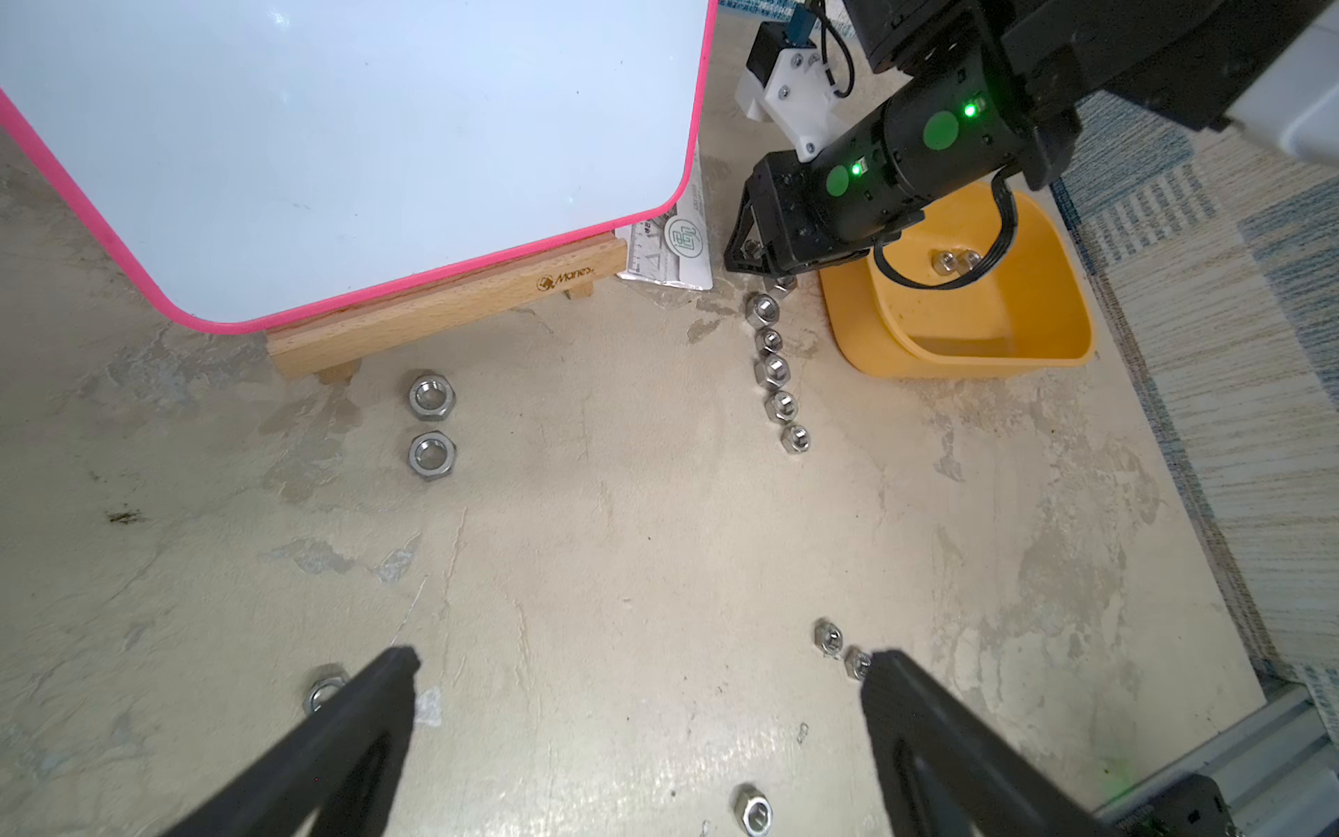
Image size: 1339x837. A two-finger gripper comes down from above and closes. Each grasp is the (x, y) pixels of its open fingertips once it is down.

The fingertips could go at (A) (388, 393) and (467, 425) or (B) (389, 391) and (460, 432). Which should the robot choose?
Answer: A

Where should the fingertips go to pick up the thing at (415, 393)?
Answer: [[391, 414], [475, 389]]

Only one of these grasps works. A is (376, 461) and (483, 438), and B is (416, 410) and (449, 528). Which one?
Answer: A

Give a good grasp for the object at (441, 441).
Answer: [[389, 481], [475, 438]]

